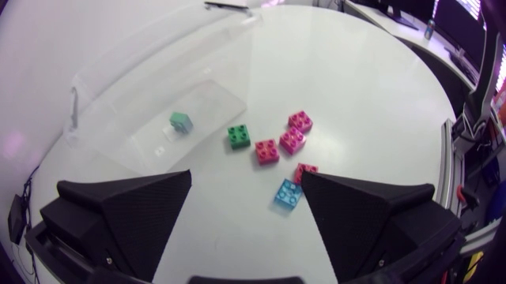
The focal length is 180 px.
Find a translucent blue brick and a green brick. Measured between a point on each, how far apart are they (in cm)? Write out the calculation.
Translucent blue brick: pixel (288, 193), depth ≈ 22.7 cm
Green brick: pixel (238, 131), depth ≈ 29.3 cm
Offset in the image plane ≈ 11.0 cm
Depth offset = 29.3 − 22.7 = 6.6 cm
Total distance = √(offset in the image plane² + depth offset²) = √(11.0² + 6.6²) = 12.8 cm
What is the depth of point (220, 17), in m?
0.263
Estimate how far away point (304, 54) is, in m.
0.446
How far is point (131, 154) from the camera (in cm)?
20.0
